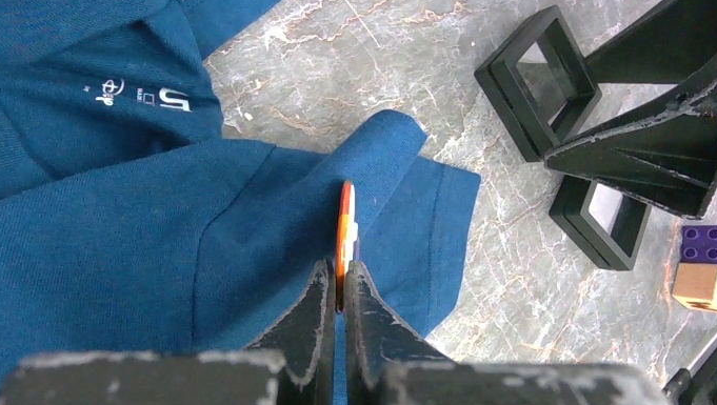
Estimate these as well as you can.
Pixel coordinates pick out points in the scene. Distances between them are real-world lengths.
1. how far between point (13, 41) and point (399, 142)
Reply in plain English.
The 3D distance between point (13, 41) and point (399, 142) comes to 130 mm.
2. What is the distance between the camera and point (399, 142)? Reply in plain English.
The camera sees point (399, 142) at a depth of 170 mm.
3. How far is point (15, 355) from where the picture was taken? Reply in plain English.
Looking through the camera, point (15, 355) is about 112 mm away.
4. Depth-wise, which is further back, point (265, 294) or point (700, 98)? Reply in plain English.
Of point (265, 294) and point (700, 98), the more distant from the viewpoint is point (700, 98).
